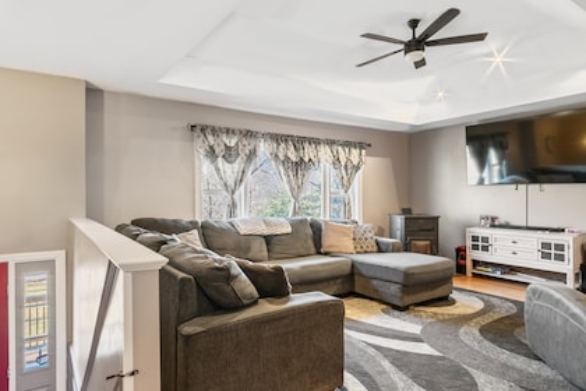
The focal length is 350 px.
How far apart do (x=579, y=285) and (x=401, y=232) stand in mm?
2160

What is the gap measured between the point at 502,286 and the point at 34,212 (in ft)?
18.8

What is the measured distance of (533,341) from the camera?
118 inches

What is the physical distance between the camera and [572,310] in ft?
8.45

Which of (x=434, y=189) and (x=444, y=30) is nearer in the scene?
(x=444, y=30)

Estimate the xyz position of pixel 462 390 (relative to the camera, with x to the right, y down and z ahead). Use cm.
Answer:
(112, 131, 251)

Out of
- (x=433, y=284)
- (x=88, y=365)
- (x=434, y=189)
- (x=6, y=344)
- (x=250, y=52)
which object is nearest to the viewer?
(x=88, y=365)

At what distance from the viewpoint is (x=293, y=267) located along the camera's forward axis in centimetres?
394

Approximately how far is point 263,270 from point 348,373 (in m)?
1.09

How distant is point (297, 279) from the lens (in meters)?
3.90

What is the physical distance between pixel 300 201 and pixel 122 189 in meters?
2.53

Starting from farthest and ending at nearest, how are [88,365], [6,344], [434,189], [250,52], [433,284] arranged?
[434,189]
[433,284]
[250,52]
[6,344]
[88,365]

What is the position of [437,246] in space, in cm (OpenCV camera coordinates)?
(232, 83, 602)

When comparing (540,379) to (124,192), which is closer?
(540,379)

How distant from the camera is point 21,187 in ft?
8.99

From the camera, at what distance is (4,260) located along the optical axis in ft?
8.70

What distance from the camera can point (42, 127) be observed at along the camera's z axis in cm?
284

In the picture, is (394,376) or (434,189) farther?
(434,189)

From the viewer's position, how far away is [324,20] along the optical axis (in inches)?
113

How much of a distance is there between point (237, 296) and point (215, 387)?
0.48m

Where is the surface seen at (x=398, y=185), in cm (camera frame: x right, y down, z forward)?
(192, -20, 675)

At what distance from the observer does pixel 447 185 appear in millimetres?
6368

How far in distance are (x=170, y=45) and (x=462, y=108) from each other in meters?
4.50
